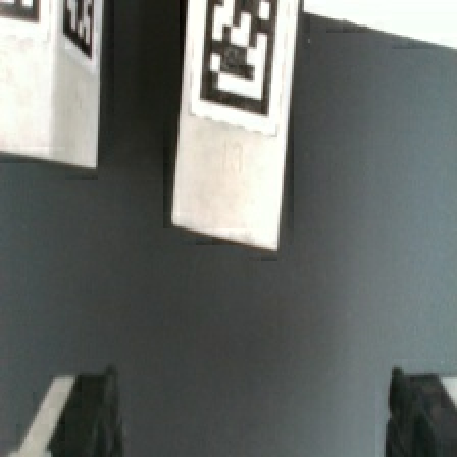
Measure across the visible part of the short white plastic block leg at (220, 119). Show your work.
Actual span: about 2.9 cm
Edge pixels: (180, 116), (285, 124)
Apparent span = sqrt((285 - 180)^2 + (124 - 116)^2) = 105 px
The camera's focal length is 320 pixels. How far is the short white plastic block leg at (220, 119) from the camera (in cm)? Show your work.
Distance = focal length * actual span / apparent span = 320 * 2.9 / 105 = 8.8 cm
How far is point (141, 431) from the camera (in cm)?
12.2
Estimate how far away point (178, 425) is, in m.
0.122
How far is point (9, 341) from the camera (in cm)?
12.1
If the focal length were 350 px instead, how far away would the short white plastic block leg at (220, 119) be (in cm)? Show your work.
Distance = focal length * actual span / apparent span = 350 * 2.9 / 105 = 9.7 cm
